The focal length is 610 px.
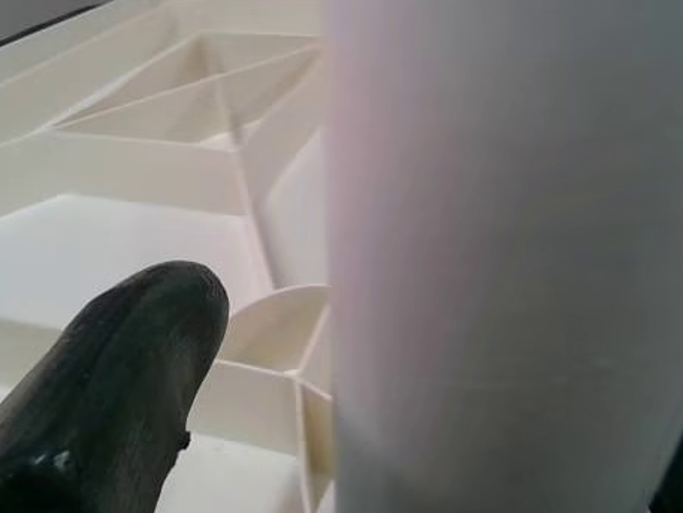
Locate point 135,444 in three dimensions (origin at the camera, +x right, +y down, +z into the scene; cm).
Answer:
(-2.2, 2.0, 6.6)

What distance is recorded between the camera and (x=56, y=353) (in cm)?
6.8

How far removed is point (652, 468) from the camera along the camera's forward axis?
65 mm

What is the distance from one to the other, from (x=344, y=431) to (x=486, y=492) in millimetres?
16

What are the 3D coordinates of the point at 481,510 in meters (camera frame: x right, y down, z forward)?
(0.014, 0.025, 0.061)

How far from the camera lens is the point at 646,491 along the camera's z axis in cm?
6.6

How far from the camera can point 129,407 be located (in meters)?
0.066

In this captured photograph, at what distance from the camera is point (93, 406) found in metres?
0.062

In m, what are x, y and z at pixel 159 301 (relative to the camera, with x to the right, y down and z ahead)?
(-0.024, 0.006, 0.079)

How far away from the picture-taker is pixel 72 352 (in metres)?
0.067

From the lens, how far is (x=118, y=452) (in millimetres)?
63

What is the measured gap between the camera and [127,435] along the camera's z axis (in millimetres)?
65

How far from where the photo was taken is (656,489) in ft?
0.223
